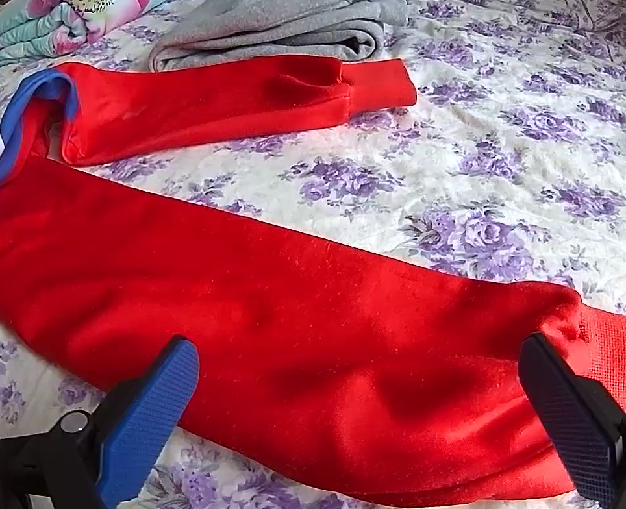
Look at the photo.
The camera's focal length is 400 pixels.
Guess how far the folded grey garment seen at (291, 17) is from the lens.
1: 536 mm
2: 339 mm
2
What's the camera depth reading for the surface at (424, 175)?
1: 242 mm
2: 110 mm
1
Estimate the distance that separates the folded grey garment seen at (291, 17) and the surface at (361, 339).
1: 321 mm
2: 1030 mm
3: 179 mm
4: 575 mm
1
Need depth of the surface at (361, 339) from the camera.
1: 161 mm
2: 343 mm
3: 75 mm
1
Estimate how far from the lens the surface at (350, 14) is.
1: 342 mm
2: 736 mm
1
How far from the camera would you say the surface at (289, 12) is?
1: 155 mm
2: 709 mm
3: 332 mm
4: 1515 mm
3
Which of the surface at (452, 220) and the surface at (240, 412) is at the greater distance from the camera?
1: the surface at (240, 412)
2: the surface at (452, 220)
2
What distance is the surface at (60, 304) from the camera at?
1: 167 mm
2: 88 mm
1
